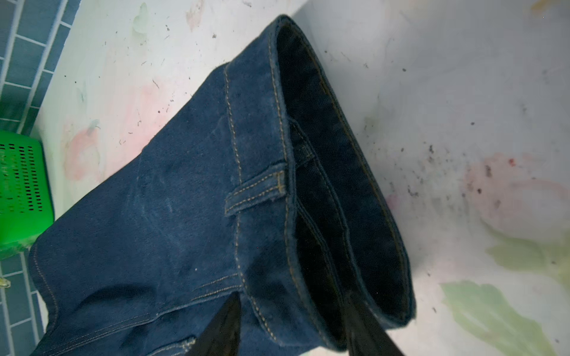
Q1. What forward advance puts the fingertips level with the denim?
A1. about 2.6 centimeters

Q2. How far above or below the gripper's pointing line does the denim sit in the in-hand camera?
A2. up 3.1 centimeters

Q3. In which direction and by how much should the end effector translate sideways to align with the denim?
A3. left 2.2 centimeters

